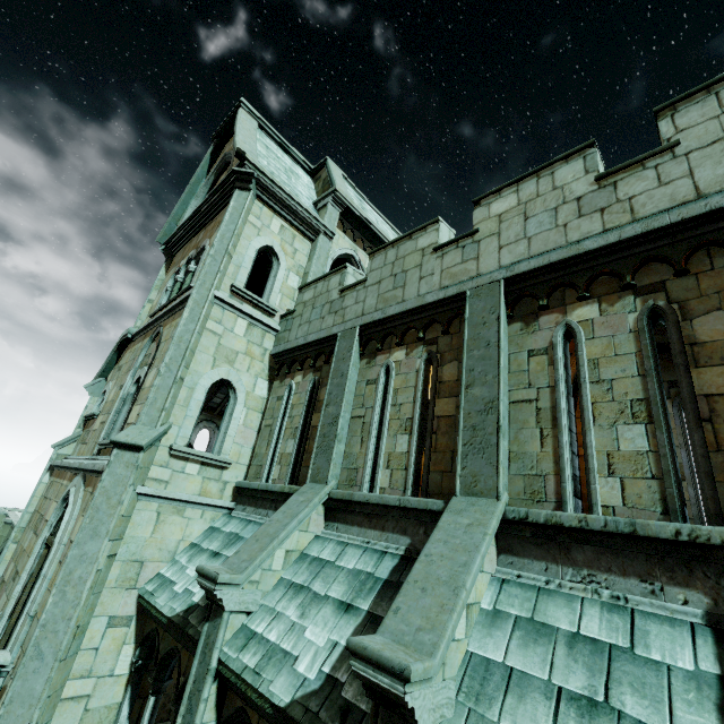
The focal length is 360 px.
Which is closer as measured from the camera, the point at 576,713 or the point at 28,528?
the point at 576,713

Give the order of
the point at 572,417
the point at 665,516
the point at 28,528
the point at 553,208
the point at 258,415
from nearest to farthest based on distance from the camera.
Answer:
the point at 665,516
the point at 572,417
the point at 553,208
the point at 258,415
the point at 28,528

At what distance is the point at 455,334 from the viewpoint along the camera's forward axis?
6328 millimetres

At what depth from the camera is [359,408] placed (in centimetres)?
722

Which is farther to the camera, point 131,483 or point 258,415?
point 258,415

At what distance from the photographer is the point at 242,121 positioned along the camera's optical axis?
12555 millimetres

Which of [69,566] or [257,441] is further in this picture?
[257,441]

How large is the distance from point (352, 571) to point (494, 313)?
4388mm

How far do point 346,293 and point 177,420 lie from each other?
4.91 m

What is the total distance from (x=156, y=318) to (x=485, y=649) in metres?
11.4

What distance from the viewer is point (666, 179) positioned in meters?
4.70

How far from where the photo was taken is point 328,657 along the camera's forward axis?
4.16 m

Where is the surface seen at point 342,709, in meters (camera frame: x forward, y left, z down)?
(3.60, 0.20, 3.46)

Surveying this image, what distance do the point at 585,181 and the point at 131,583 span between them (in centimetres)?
1078

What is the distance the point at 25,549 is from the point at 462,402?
12.7 metres

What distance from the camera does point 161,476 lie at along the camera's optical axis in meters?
7.81

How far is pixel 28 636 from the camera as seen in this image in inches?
268

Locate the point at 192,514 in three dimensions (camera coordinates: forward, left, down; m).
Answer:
(8.15, 3.81, 3.42)

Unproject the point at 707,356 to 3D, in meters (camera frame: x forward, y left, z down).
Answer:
(3.86, -3.69, -0.05)

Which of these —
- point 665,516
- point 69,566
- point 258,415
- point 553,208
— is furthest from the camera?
point 258,415

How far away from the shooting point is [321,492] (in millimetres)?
6434

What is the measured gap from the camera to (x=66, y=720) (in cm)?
615

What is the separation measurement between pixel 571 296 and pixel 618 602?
3.69 m
